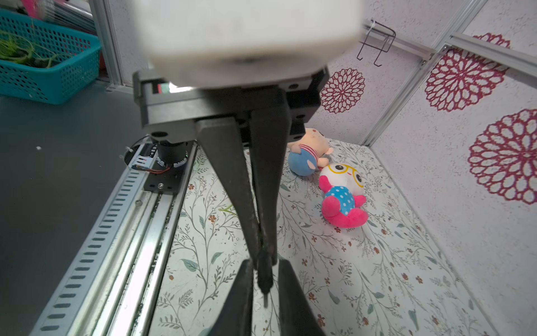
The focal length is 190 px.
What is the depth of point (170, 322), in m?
0.281
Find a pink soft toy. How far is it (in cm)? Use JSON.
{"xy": [340, 180], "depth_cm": 51.4}
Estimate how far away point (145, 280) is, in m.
0.307
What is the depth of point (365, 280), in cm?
41.6
